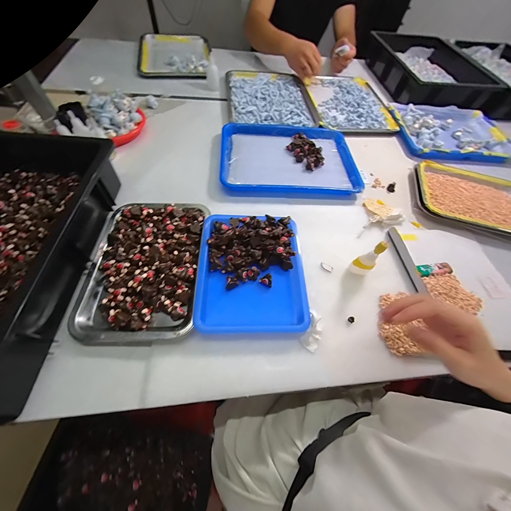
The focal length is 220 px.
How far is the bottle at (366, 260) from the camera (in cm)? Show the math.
Edges: (349, 271), (388, 243)
Physical span ~ 8.1 cm
Apparent span = sqrt((388 - 349)**2 + (271 - 243)**2) = 48 px
Distance from the camera = focal length * physical span / apparent span = 220 * 8.1 / 48 = 37.1 cm
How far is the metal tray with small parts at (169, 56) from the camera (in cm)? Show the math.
Edges: (138, 55), (209, 57)
Physical span ~ 26.2 cm
Apparent span = sqrt((209 - 138)**2 + (57 - 55)**2) = 71 px
Distance from the camera = focal length * physical span / apparent span = 220 * 26.2 / 71 = 81.2 cm
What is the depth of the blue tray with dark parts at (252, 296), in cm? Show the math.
Edges: (242, 216), (242, 334)
Physical span ~ 20.2 cm
Apparent span = 334 - 216 = 118 px
Distance from the camera = focal length * physical span / apparent span = 220 * 20.2 / 118 = 37.7 cm
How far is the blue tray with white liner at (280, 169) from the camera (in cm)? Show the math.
Edges: (219, 160), (358, 168)
Physical span ~ 35.1 cm
Apparent span = sqrt((358 - 219)**2 + (168 - 160)**2) = 139 px
Distance from the camera = focal length * physical span / apparent span = 220 * 35.1 / 139 = 55.6 cm
